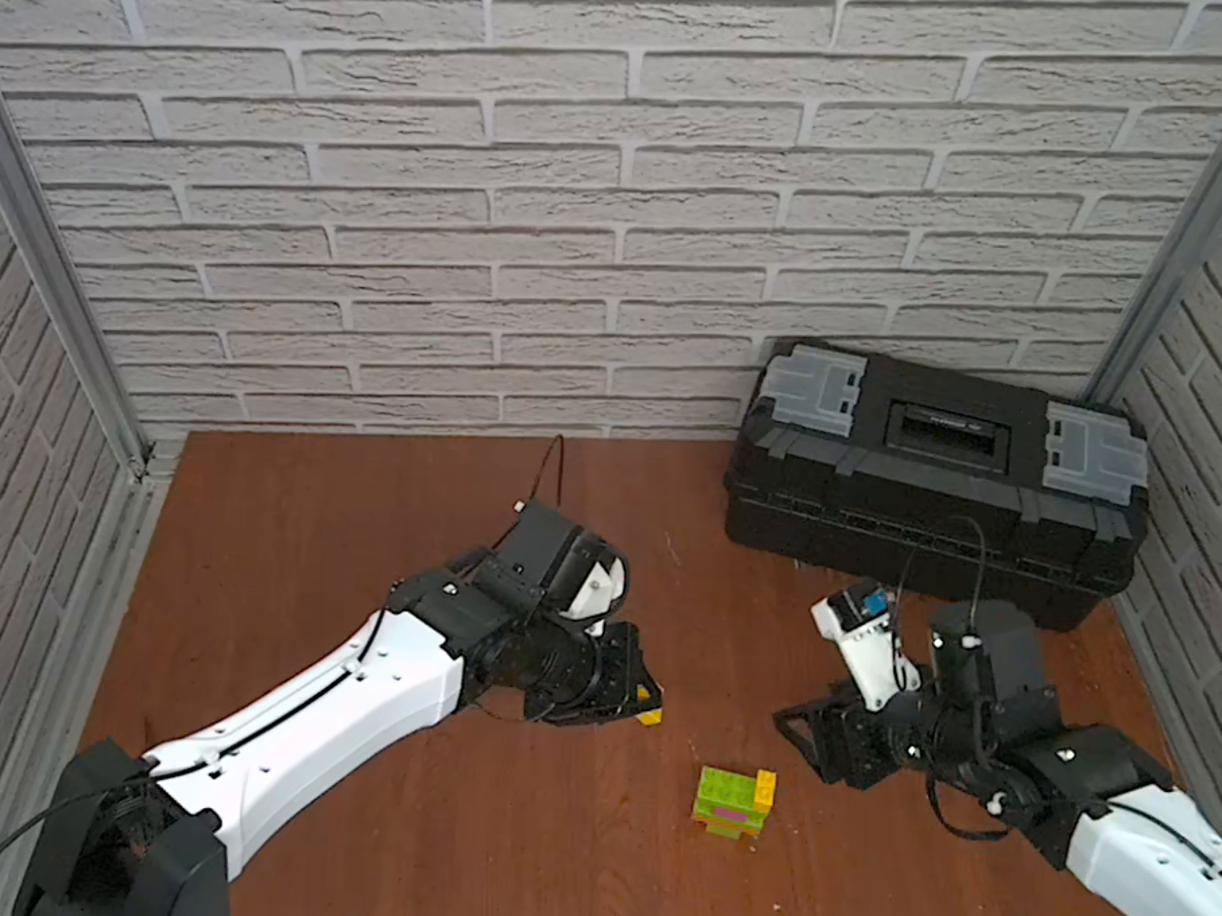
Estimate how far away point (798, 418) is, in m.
1.021
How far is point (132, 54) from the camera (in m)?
0.889
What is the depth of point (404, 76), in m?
0.904
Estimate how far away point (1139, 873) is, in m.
0.521
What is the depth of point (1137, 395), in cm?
113.5
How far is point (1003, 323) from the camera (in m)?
1.129
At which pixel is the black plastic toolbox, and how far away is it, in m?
(840, 454), 0.998 m
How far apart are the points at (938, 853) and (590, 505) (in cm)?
53.8
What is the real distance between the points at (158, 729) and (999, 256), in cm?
101.8
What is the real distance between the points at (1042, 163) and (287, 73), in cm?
73.7
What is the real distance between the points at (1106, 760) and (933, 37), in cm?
66.0
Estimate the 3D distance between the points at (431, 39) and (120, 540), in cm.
68.6
